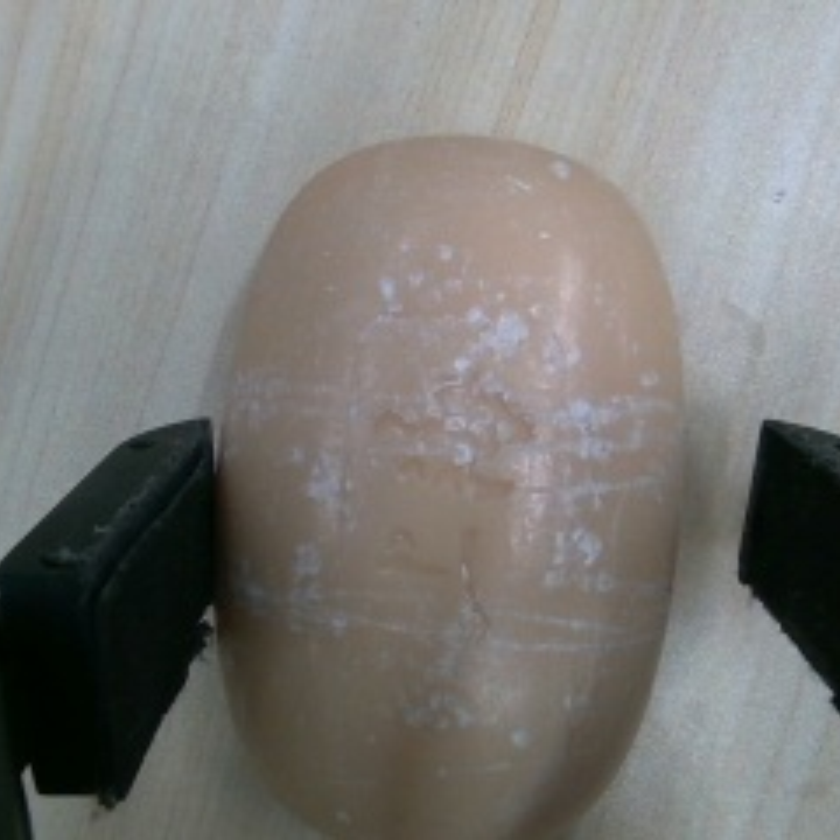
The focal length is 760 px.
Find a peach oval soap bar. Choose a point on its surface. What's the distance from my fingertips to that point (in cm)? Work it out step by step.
Where the fingertips would meet: pixel (481, 470), depth ≈ 11.4 cm
Peach oval soap bar: pixel (456, 460), depth ≈ 7.5 cm
Forward = object depth − fingertip depth = 7.5 − 11.4 = -3.9 cm
Right of the fingertips ≈ -0.6 cm
Down from the fingertips ≈ -0.4 cm
Distance = √(forward² + right² + down²) = √((-3.9)² + (-0.6)² + (-0.4)²) = 4.0 cm
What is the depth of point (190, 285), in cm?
11.4
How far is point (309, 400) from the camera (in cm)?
7.8
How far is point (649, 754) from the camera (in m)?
0.11
